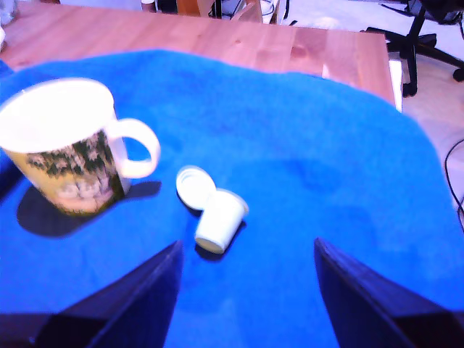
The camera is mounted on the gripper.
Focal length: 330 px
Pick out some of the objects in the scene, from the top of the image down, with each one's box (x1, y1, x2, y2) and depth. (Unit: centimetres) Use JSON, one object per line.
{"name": "black office chair", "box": [365, 0, 464, 97], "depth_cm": 171.4}
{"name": "white printed mug", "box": [0, 78, 160, 215], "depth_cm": 21.8}

